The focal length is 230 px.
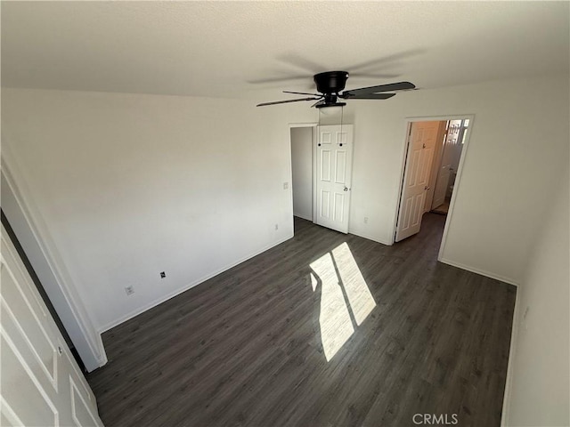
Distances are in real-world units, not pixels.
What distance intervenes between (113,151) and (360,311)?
3.23m

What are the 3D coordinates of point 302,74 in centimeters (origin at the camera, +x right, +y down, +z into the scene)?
(13, -108, 179)

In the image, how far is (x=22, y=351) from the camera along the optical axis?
3.10 feet

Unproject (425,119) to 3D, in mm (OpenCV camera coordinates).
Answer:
(1971, -1320, 3264)

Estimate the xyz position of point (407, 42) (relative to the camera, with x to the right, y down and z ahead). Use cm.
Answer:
(65, -91, 123)

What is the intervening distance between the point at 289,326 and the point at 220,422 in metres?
1.04

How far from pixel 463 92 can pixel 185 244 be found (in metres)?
4.05

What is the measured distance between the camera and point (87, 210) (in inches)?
91.4

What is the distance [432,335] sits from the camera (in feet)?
7.99

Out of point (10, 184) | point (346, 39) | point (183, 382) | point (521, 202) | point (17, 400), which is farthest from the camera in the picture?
point (521, 202)

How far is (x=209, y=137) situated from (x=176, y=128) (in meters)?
0.41

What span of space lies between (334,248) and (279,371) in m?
2.41

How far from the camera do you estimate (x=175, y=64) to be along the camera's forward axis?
1446mm

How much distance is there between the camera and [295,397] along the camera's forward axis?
6.38 ft

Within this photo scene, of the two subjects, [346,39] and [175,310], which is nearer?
[346,39]

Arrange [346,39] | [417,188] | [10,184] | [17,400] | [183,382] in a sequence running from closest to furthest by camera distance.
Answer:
[17,400] → [346,39] → [10,184] → [183,382] → [417,188]

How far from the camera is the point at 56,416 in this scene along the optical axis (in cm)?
106

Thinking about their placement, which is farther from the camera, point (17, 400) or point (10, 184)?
point (10, 184)

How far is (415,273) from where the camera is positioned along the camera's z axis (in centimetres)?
342

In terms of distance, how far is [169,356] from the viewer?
7.70 feet

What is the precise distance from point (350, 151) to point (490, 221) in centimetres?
223

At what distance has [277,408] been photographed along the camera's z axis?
1.87m

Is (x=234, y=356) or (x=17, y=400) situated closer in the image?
(x=17, y=400)
